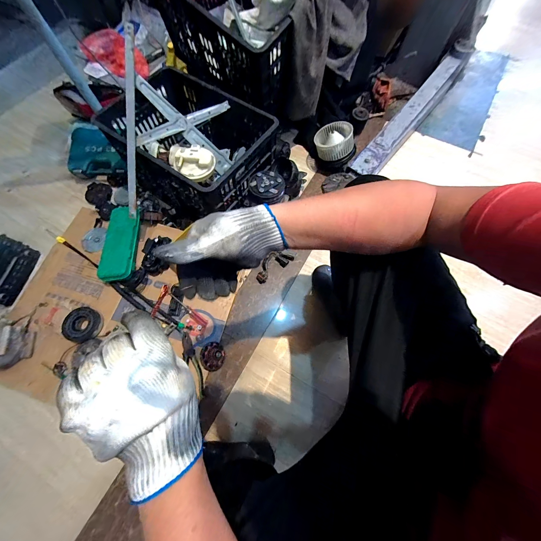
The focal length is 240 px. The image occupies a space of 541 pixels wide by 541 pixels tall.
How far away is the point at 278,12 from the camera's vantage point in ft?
2.309

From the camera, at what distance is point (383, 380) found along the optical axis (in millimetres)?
348

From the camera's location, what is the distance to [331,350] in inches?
29.52

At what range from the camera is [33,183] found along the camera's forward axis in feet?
3.282

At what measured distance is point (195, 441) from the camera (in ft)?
0.731

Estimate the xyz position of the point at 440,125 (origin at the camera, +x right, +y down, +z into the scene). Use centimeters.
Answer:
(82.6, -70.3, 116.8)

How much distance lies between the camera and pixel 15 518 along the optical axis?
0.645 meters

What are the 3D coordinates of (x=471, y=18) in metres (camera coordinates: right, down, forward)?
(1.055, -1.325, 1.260)

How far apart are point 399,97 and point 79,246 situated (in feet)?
5.324

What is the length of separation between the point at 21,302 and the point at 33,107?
1034 mm

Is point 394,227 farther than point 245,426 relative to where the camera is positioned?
No

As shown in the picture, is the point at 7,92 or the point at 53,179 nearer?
the point at 53,179

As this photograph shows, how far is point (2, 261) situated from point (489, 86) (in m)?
2.450

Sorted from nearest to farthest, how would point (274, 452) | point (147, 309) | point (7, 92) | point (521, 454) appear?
point (521, 454), point (274, 452), point (147, 309), point (7, 92)

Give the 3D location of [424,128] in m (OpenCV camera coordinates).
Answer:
(0.741, -0.682, 1.156)

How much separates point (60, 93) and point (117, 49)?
307 millimetres

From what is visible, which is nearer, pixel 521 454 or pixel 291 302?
pixel 521 454

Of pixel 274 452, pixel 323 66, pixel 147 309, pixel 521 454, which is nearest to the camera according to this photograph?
pixel 521 454

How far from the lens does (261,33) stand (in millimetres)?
780

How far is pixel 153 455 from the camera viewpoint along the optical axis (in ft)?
0.662

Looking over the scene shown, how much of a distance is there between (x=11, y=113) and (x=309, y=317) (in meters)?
1.720

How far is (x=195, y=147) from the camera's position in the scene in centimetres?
70.4

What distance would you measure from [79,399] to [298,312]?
2.150 feet
